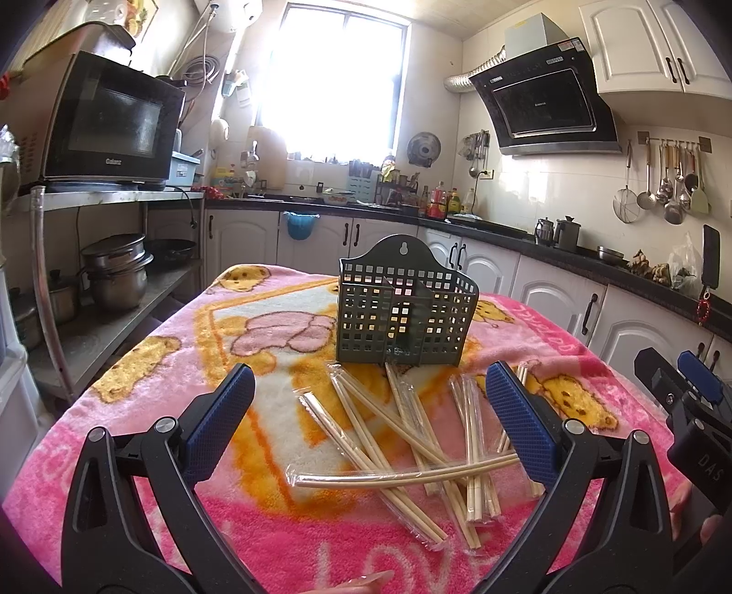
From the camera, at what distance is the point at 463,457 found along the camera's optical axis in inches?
8.20

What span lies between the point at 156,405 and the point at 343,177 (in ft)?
6.66

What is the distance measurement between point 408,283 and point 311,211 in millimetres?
1192

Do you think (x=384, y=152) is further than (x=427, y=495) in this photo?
Yes

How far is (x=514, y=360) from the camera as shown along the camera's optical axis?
1.310ft

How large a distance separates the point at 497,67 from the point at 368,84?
1170 mm

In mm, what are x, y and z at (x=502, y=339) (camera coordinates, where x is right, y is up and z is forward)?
(253, -89, 475)

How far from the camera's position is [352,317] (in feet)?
1.09

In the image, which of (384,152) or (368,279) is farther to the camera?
(384,152)

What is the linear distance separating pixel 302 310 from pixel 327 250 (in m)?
1.10

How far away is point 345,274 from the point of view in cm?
38.3

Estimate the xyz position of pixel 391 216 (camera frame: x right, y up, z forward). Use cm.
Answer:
(15.2, 43.9, 161.1)

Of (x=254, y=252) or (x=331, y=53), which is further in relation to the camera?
(x=331, y=53)

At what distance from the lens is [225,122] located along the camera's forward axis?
4.727 feet

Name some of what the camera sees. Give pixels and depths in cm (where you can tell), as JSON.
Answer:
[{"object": "dark green slotted utensil basket", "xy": [405, 306], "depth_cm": 34.6}, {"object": "pink cartoon-bear blanket", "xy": [150, 364], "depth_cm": 26.4}, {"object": "microwave", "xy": [111, 123]}]

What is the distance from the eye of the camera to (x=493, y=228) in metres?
1.25

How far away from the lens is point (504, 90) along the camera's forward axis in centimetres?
120.4

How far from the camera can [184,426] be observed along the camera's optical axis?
0.205 feet
